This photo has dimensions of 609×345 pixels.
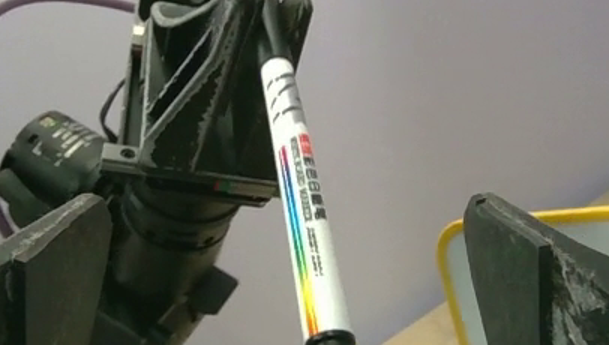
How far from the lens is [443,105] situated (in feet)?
2.702

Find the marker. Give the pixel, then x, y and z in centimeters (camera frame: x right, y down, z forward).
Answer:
(302, 204), at (-0.1, 0.8, 15.5)

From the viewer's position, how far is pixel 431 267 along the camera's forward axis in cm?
85.7

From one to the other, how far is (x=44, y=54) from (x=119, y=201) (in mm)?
464

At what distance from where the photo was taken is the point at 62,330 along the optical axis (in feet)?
0.373

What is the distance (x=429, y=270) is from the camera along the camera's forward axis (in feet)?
2.814

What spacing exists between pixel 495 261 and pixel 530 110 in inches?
30.57

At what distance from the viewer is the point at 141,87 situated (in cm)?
28.8

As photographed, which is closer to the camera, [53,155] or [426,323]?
[53,155]

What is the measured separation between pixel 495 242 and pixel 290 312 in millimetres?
723

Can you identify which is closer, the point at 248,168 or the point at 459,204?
the point at 248,168

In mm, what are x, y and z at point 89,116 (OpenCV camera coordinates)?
(-250, -65, 748)

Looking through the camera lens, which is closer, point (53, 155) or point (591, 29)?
point (53, 155)

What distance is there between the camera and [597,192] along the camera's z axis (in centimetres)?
88.8

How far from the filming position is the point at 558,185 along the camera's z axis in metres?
0.875

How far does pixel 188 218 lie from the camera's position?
30.5 centimetres

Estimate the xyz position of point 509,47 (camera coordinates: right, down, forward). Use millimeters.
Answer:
(261, -160, 829)

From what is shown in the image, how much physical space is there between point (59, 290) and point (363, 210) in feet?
2.369
